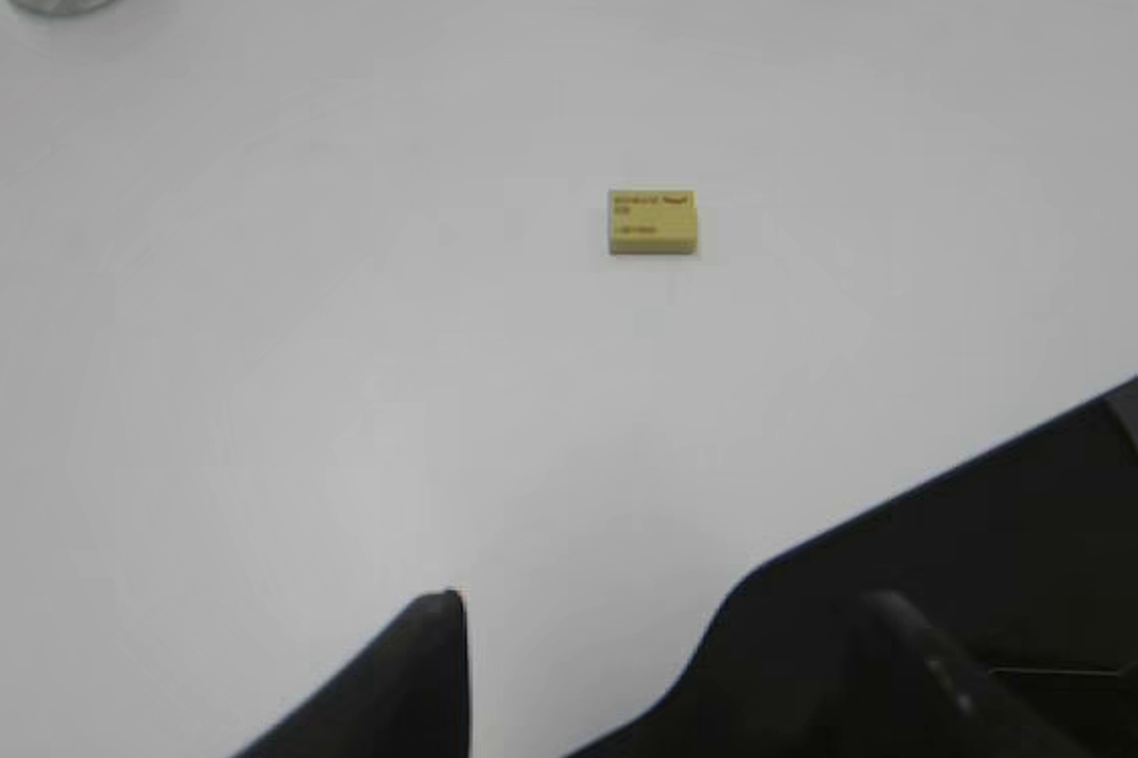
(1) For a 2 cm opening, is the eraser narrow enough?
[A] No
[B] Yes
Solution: A
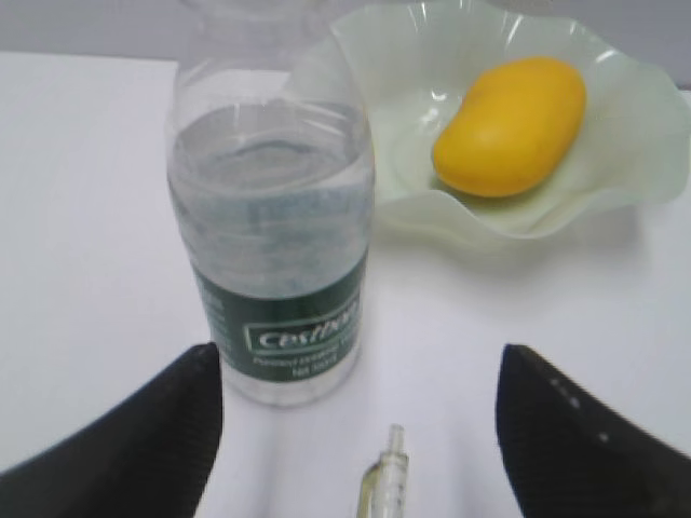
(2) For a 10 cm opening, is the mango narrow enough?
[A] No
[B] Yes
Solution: B
